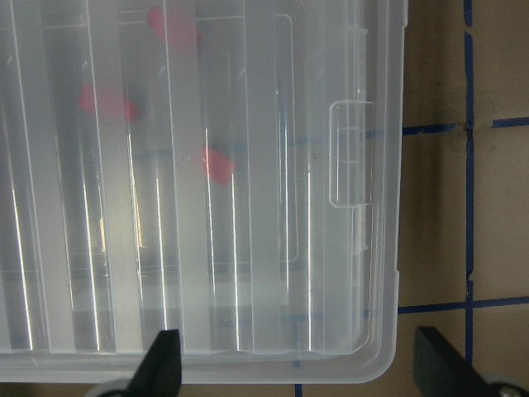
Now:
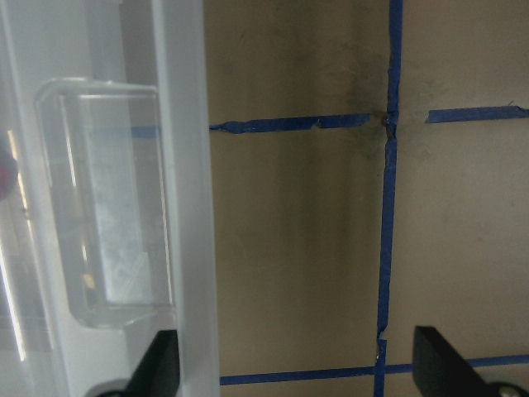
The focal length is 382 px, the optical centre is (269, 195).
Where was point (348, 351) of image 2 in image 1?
[445, 290]
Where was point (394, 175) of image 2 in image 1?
[473, 162]
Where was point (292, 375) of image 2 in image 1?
[406, 309]
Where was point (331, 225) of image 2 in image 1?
[432, 197]
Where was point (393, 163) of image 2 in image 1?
[471, 154]
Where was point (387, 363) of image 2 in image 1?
[473, 299]
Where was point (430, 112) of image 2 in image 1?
[493, 120]
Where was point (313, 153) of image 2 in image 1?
[420, 149]
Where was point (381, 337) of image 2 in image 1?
[469, 278]
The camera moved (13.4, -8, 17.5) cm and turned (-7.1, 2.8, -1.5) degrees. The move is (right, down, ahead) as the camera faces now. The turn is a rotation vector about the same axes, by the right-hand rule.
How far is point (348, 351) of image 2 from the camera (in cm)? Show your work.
In image 1: (445, 290)
Lens distortion: small
With the camera's turn undone = (445, 290) rotated by (7.1, -2.8, 1.5) degrees = (417, 244)
Parallax in y = 244 - 351 = -107 px
Pixels from centre = 244 - 195 = 49 px
Depth = (focal length * move down - pixels from centre * move ahead) / parallax = (382 * (-8) - 49 * 17.5) / (-107) = (-3056 - 857.5) / (-107) = -3913.5 / (-107) = 36.6 cm
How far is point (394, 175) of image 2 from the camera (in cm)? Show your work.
In image 1: (473, 162)
Lens distortion: small
With the camera's turn undone = (473, 162) rotated by (7.1, -2.8, 1.5) degrees = (454, 120)
Parallax in x = 454 - 394 = 60 px
Pixels from centre = 454 - 269 = 185 px
Depth = (focal length * move right - pixels from centre * move ahead) / parallax = (382 * 13.4 - 185 * 17.5) / 60 = (5118.8 - 3237.5) / 60 = 1881.3 / 60 = 31.4 cm
